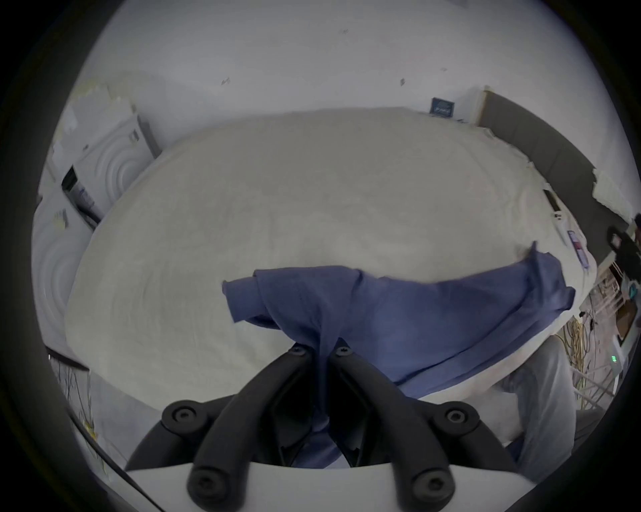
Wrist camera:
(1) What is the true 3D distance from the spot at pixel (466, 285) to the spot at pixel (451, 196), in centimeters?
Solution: about 23.8 cm
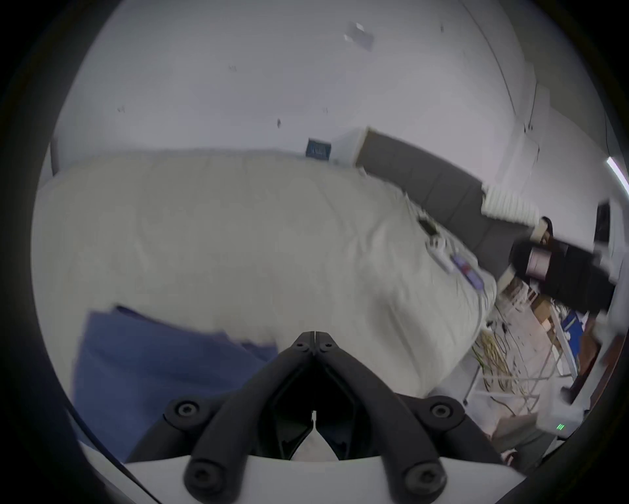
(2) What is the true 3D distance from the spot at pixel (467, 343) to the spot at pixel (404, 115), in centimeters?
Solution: about 162.5 cm
